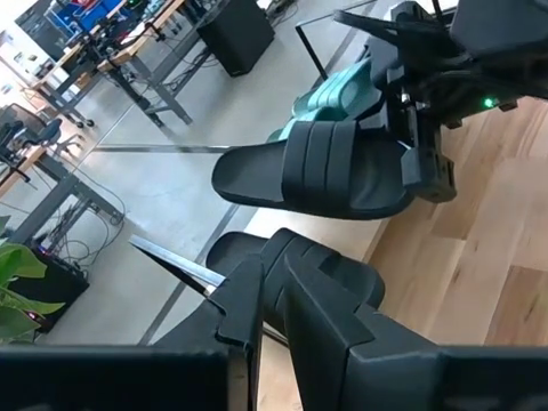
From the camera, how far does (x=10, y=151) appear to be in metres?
2.52

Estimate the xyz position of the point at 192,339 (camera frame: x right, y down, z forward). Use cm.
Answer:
(-1.3, 2.2, 5.9)

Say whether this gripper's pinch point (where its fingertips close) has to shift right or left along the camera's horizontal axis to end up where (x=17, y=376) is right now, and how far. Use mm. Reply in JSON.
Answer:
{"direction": "left", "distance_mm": 25}

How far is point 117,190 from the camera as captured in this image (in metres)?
3.53

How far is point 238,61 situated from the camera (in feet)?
11.88

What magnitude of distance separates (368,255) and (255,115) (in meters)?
2.70

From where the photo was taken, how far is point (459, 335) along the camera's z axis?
365 mm

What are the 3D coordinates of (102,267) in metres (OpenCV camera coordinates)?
(-1.308, 0.473, 2.704)

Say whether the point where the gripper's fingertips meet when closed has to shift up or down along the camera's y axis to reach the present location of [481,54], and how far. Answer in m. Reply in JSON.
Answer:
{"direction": "up", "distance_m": 0.112}

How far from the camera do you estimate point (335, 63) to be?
288.2cm

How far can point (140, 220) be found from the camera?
112.66 inches

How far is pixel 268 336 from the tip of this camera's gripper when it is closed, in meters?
0.40

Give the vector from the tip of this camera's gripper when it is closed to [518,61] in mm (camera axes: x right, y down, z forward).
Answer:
(145, -107, 124)

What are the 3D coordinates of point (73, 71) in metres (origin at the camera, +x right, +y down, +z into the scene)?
(-2.040, -1.365, 3.598)

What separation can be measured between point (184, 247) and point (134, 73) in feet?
7.64

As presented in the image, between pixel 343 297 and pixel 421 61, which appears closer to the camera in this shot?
pixel 343 297

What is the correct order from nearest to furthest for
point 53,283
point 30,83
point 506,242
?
1. point 506,242
2. point 53,283
3. point 30,83

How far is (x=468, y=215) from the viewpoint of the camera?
44.0 cm

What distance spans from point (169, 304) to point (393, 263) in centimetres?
181.8

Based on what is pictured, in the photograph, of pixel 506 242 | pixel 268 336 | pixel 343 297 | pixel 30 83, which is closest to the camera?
pixel 343 297

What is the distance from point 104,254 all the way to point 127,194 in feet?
2.34

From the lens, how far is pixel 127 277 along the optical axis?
2437 millimetres

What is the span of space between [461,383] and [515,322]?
38.1 centimetres

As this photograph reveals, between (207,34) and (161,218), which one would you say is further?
(207,34)

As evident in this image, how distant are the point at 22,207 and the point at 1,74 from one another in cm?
167.2

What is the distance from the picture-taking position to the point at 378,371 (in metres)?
0.05

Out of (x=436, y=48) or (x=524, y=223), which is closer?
(x=436, y=48)
